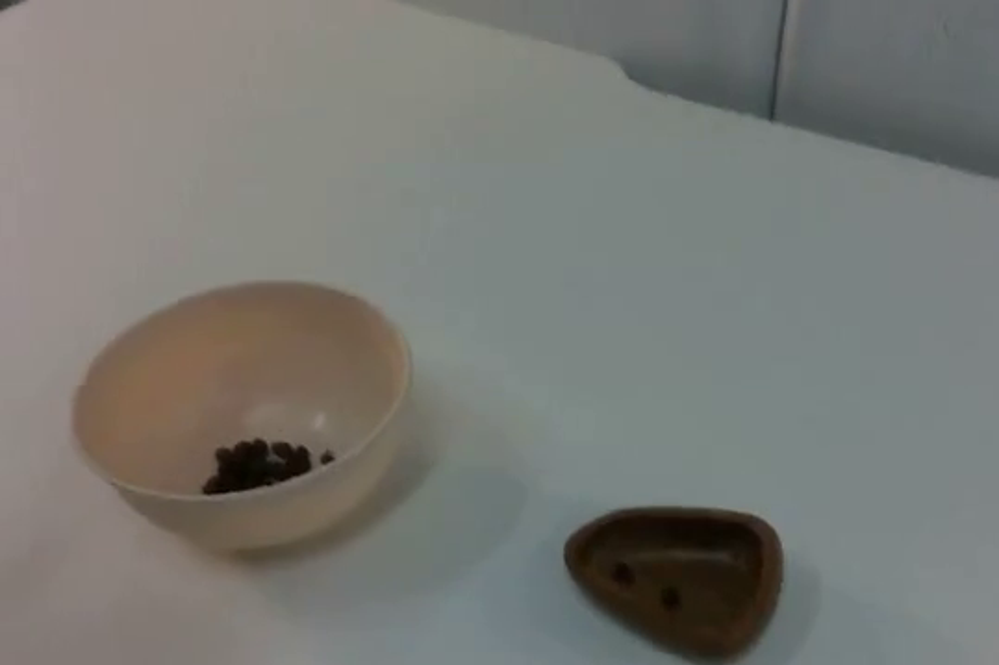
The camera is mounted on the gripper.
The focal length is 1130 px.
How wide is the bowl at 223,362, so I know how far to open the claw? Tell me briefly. 14.0 cm wide.
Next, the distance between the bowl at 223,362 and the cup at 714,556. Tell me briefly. roughly 25.9 cm
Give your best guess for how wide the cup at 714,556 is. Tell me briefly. 8.5 cm, roughly.
